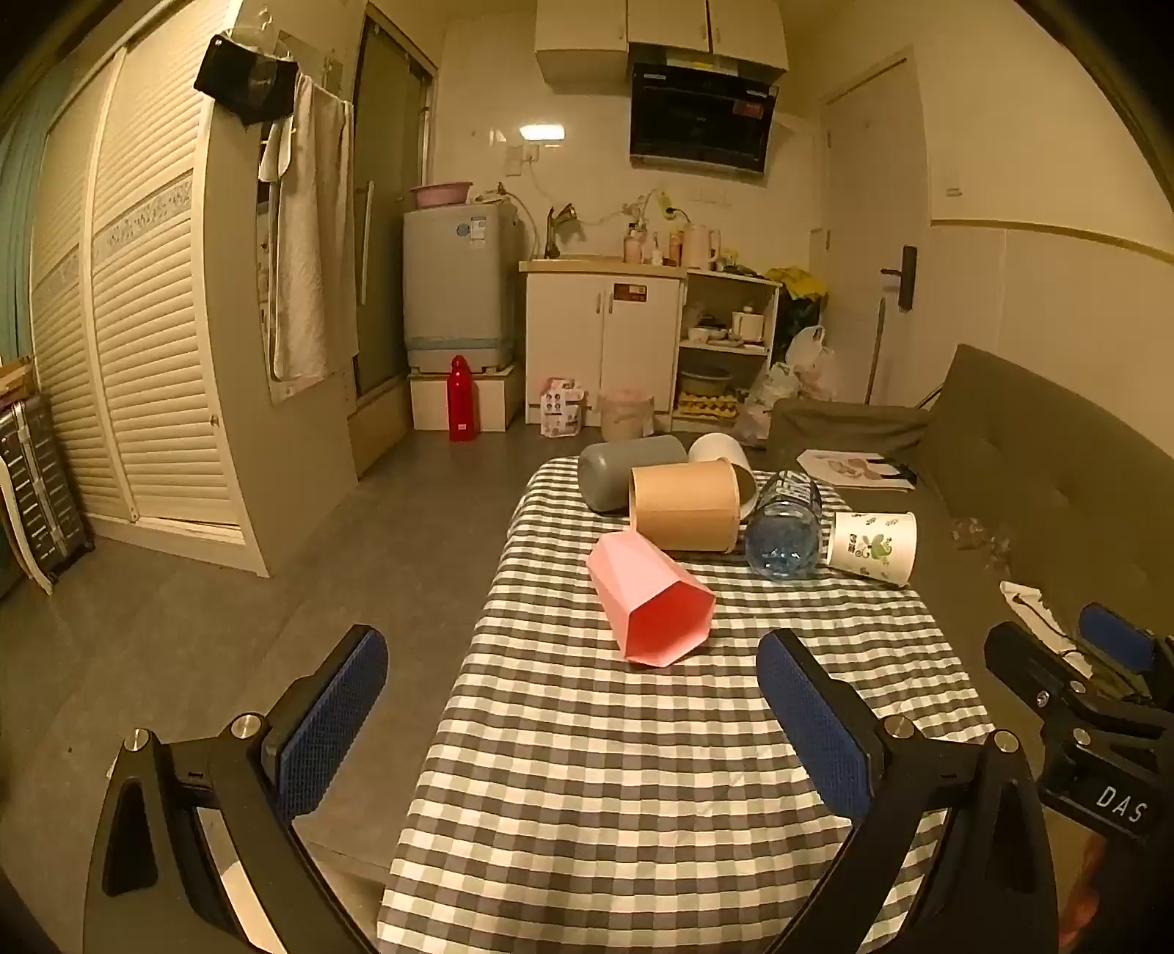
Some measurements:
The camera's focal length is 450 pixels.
Exceeds 17cm in width: the tan paper cup near (687, 505)?
Answer:
No.
How far from the camera would you say the kitchen counter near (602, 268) is? Give it in centimeters.
Answer:
183.2cm from the camera.
From the camera, how far is the checked tablecloth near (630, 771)? Give it in centimeters.
Answer:
Maybe 21.4cm.
checking depth order, the tan paper cup near (687, 505) or the pink faceted cup near (651, 606) nearer the camera?
Answer:
The pink faceted cup, by the look of it.
